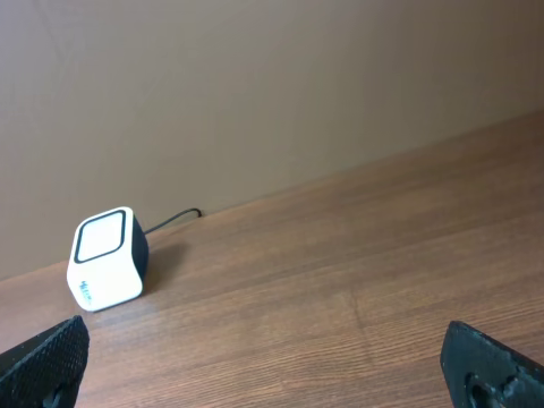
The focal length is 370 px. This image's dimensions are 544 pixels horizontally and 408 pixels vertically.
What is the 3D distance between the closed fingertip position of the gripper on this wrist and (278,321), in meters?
0.278

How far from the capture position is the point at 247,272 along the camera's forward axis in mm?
450

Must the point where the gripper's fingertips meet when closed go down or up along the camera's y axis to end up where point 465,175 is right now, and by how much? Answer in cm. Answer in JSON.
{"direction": "up", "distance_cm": 7.3}

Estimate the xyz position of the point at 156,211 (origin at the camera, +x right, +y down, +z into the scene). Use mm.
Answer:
(-200, 13, 635)

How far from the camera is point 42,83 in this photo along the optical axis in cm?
53.1

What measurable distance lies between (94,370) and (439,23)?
2.068ft

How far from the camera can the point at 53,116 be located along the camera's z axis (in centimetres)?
55.2

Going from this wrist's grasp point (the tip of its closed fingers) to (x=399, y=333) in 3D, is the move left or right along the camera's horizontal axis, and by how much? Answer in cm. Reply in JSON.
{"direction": "right", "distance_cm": 10.7}

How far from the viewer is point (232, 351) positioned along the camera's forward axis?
13.55 inches

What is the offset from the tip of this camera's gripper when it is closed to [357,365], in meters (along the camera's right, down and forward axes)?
(0.069, 0.093, 0.196)

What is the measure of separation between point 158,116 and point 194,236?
19.5 centimetres

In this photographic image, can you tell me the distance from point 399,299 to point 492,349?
0.277 m

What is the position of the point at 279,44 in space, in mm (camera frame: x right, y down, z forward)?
(10, -231, 531)

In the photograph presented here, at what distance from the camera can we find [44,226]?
632 mm

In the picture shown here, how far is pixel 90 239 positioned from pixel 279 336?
30.6 centimetres

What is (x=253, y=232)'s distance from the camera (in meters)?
0.533

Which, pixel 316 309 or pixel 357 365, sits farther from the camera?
pixel 316 309

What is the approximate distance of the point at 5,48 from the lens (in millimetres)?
508

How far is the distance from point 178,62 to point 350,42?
253 millimetres

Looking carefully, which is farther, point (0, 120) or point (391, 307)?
point (0, 120)

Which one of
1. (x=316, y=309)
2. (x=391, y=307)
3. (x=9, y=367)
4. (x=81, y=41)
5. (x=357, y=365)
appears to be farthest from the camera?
(x=81, y=41)

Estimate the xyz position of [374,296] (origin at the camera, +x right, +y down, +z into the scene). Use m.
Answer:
(0.097, 0.088, 0.351)

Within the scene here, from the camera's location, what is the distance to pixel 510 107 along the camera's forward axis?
594mm

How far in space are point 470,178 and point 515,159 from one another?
7.0 centimetres

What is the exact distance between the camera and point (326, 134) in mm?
595

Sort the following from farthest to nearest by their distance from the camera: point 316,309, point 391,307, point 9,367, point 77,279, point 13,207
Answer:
point 13,207, point 77,279, point 316,309, point 391,307, point 9,367

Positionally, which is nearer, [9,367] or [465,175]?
[9,367]
